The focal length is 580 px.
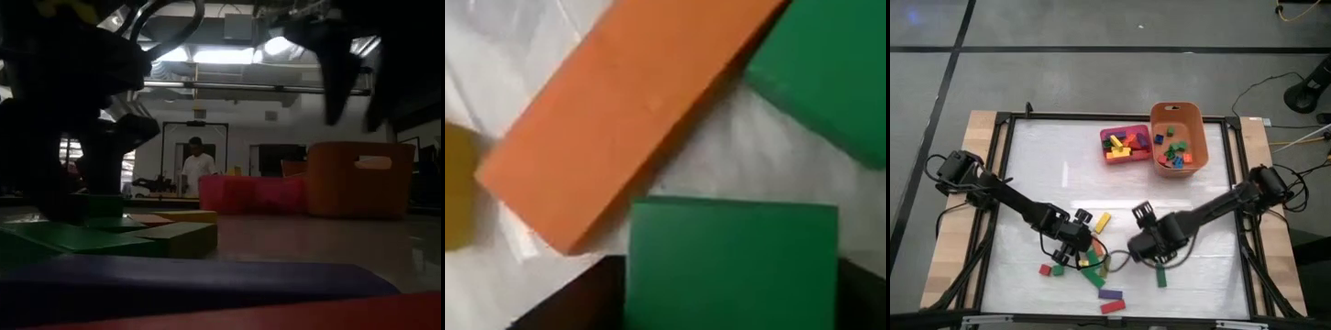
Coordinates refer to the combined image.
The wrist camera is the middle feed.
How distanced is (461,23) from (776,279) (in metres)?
0.086

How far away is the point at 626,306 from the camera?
87 mm

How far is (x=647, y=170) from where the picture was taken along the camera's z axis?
0.106 meters

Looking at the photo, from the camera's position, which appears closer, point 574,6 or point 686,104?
point 686,104

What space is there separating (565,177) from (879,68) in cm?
5.7

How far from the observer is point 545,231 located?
10.3 cm

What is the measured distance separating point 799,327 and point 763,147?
0.041m

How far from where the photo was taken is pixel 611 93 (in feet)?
0.337

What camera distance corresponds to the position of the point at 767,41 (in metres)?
0.100

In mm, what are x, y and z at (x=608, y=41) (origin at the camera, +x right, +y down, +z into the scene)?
(-10, -22, 103)

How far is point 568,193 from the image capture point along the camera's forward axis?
0.103 m

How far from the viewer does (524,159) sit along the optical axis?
10.4cm

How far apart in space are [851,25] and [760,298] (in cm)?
4.9

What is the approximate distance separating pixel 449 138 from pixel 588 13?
38mm

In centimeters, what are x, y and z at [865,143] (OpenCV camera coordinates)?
(3.3, -0.4, 9.7)

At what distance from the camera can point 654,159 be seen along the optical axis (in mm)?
106

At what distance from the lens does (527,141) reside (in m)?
0.105

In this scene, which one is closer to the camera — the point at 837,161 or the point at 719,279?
the point at 719,279

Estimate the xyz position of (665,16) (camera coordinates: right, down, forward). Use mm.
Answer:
(0, -26, 102)

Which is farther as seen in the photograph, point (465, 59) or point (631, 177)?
point (465, 59)
